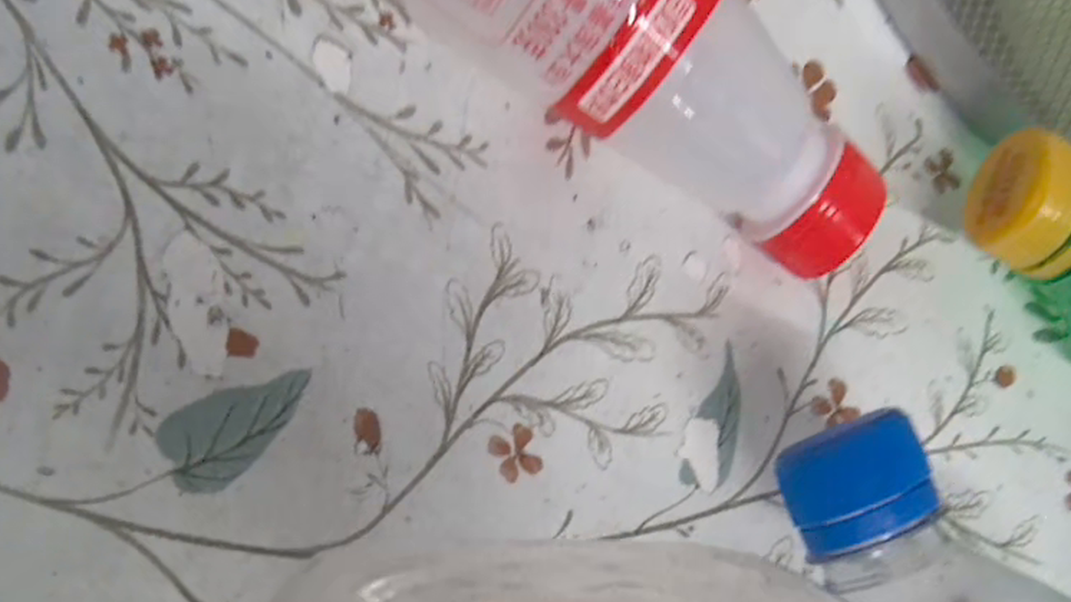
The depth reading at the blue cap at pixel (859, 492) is 0.191m.
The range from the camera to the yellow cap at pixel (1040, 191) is 0.219m.
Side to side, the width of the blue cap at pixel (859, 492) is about 0.029m.
